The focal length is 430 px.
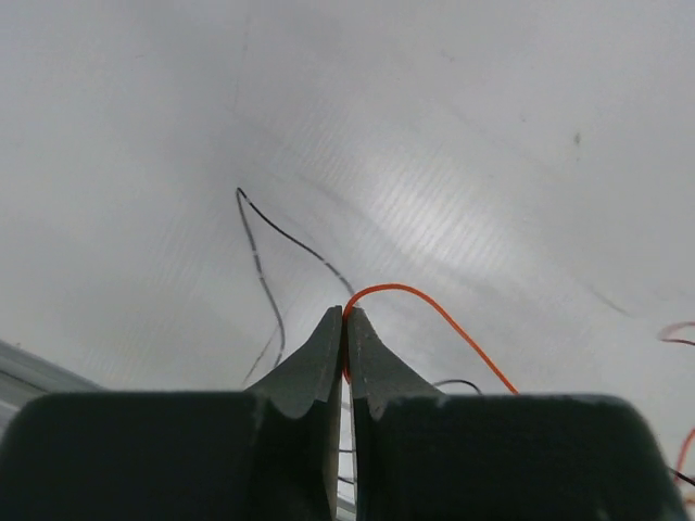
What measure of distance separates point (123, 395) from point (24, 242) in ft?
0.85

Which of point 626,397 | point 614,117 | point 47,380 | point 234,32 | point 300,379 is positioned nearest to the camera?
point 300,379

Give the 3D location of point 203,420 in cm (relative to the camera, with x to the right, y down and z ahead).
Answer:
(-1.1, 1.2, 3.3)

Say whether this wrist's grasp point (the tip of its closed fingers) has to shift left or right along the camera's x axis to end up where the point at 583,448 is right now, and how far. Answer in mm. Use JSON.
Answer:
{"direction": "right", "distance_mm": 19}

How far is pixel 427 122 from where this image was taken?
0.751 ft

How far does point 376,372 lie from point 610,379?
0.877ft

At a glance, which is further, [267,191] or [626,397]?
[626,397]

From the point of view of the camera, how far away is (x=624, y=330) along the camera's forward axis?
27.5 cm

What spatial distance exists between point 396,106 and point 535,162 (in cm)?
8.5

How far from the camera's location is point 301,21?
0.692 ft

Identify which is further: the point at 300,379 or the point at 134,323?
the point at 134,323

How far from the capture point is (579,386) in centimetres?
28.5

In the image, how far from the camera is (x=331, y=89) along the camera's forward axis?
0.725 feet

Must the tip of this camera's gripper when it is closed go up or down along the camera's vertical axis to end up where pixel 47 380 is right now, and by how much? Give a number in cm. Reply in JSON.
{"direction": "down", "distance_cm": 5.3}

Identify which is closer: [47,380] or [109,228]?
[109,228]

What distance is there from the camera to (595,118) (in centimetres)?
23.4

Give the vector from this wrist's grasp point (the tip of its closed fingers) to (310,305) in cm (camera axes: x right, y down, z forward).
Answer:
(-2.2, 0.6, 10.6)

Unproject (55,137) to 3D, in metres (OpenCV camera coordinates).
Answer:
(-0.153, -0.068, 0.220)

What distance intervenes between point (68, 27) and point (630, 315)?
357mm

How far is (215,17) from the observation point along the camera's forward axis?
208 mm

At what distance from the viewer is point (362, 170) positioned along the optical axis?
0.768 feet

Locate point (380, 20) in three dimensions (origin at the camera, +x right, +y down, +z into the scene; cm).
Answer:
(1.5, -12.5, 21.3)

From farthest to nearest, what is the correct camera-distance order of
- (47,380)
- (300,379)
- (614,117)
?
(47,380) → (614,117) → (300,379)

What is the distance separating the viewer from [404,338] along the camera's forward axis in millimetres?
266

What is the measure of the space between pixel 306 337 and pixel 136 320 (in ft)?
0.33

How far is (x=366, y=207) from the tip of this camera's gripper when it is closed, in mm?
105

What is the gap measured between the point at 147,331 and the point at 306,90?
16.7cm
